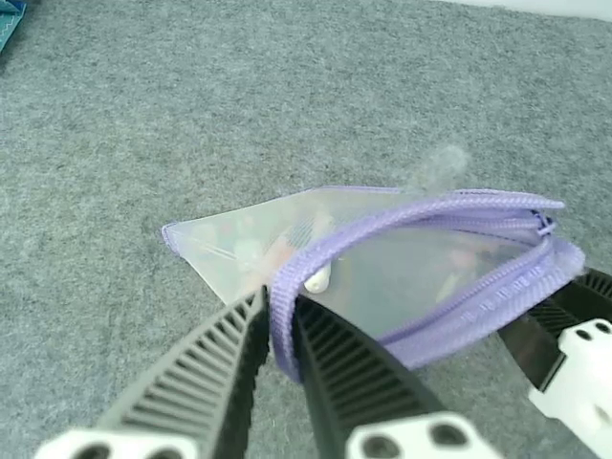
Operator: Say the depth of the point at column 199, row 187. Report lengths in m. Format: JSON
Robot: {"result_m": 0.330}
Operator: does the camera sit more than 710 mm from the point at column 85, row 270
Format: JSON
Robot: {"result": false}
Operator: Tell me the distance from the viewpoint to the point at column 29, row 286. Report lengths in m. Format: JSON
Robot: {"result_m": 0.286}
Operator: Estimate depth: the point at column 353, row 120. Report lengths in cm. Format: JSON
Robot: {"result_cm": 37.4}
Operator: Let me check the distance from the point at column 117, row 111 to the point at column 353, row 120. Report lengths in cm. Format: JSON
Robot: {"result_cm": 19.5}
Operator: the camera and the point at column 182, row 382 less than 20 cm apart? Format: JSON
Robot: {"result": true}
